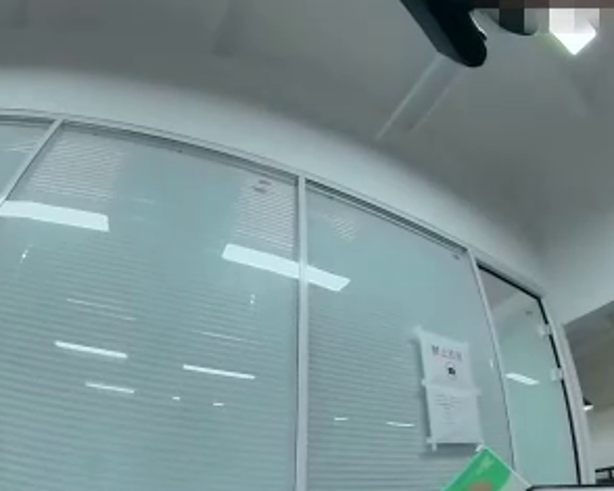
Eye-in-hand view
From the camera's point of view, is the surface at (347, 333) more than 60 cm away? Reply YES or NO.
YES

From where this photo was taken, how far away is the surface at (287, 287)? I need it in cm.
116.5

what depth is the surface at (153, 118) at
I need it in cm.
149.2

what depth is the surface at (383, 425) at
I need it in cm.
97.6

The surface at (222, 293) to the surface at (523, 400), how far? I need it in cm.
175.8

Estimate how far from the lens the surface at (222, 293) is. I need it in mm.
1033

